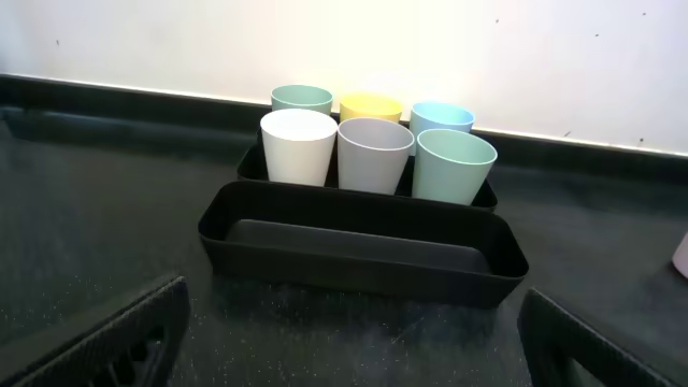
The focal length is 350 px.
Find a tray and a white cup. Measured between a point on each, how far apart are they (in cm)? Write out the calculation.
Tray: at (340, 240), depth ≈ 33.9 cm
White cup: at (299, 130), depth ≈ 38.1 cm
Gap in the image plane ≈ 12.2 cm
Depth gap = 38.1 - 33.9 = 4.2 cm
Total distance = sqrt(gap in the image plane^2 + depth gap^2) = sqrt(12.2^2 + 4.2^2) = 12.9 cm
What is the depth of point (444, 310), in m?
0.278
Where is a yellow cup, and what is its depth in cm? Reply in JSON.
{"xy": [352, 109], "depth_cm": 40.4}
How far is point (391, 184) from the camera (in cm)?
34.9
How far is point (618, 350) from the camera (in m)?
0.061
